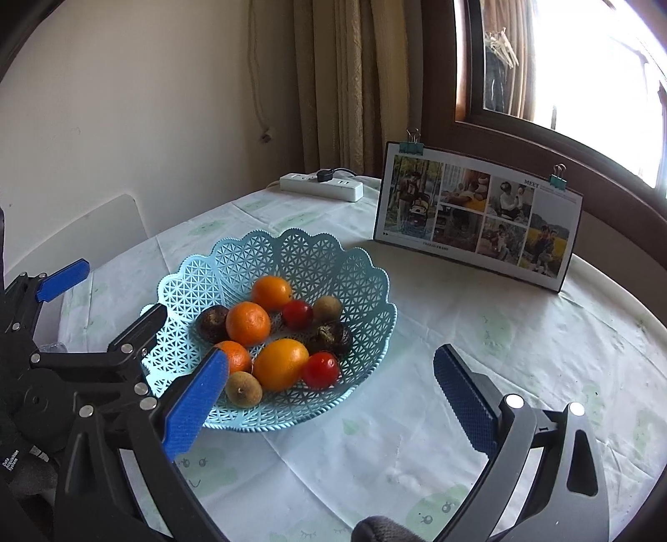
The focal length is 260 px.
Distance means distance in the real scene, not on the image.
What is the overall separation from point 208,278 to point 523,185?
0.398 m

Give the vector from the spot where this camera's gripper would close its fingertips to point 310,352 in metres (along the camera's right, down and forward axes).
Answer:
(-0.017, 0.024, 0.066)

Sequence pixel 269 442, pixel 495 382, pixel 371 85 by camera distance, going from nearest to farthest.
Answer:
pixel 269 442, pixel 495 382, pixel 371 85

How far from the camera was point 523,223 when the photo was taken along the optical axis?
26.1 cm

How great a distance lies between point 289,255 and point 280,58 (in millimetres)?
794

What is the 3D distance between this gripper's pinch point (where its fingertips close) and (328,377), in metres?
0.046

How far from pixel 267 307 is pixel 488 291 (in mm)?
258

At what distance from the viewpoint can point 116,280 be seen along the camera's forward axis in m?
0.310

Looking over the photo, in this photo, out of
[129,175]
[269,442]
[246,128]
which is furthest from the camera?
[246,128]

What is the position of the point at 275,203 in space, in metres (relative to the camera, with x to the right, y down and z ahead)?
(-0.109, -0.141, 0.484)

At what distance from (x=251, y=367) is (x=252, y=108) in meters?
0.807

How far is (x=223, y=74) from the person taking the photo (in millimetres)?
550

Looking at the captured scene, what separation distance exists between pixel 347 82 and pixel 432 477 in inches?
32.95

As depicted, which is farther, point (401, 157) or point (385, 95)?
point (385, 95)

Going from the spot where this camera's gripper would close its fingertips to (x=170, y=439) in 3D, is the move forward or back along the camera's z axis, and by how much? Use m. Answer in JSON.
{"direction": "back", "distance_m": 0.073}

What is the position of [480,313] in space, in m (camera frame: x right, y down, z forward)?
(0.164, 0.042, 0.246)

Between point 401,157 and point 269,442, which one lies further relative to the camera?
point 401,157

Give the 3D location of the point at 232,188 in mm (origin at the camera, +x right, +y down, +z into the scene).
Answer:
(-327, -289, 773)

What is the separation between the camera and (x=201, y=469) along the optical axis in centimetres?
13.0

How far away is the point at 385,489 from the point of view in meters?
0.124

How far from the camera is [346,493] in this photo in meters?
0.124

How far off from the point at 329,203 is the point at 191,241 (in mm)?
260

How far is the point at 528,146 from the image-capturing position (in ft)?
1.515

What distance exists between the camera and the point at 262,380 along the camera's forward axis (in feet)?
0.554

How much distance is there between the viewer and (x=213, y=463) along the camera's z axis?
13.6 centimetres

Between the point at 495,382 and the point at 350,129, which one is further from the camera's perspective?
the point at 350,129

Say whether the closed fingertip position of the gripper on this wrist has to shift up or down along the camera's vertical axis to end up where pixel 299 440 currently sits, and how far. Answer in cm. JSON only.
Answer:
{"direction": "down", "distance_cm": 8.2}
